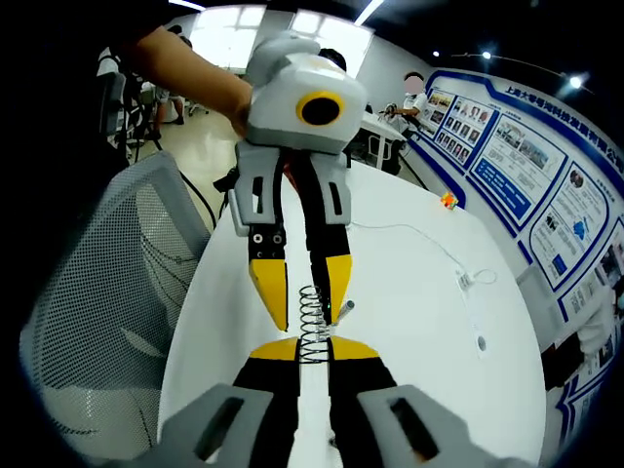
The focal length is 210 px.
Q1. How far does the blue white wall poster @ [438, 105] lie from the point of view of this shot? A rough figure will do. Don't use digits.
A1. Two hundred seventy-six centimetres

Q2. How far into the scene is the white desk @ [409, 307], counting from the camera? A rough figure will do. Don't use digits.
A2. Thirty-four centimetres

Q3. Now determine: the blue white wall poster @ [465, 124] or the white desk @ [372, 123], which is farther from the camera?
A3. The blue white wall poster

